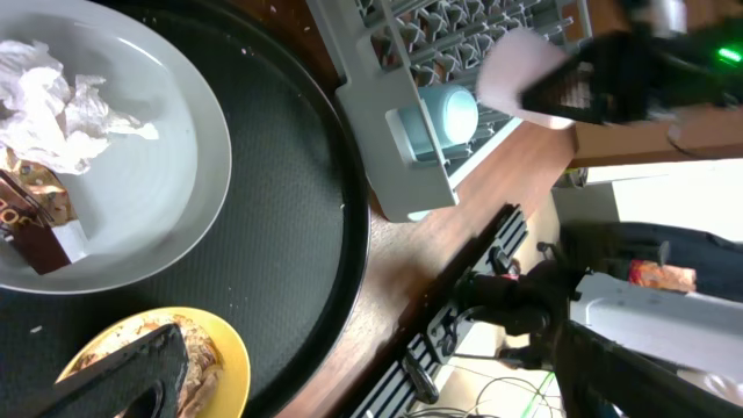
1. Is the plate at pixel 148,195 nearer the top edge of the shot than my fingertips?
Yes.
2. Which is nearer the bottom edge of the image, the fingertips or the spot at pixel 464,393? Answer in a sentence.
The spot at pixel 464,393 is nearer the bottom of the image than the fingertips.
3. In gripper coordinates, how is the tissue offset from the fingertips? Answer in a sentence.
The fingertips will meet the tissue after a gripper-frame move of 183 millimetres to the left, 23 millimetres up and 148 millimetres forward.
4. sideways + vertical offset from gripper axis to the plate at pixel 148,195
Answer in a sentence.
Move the gripper 168 millimetres to the left and 42 millimetres down.
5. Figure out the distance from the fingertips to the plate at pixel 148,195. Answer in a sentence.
Measured at the fingertips, my distance to the plate at pixel 148,195 is 254 millimetres.
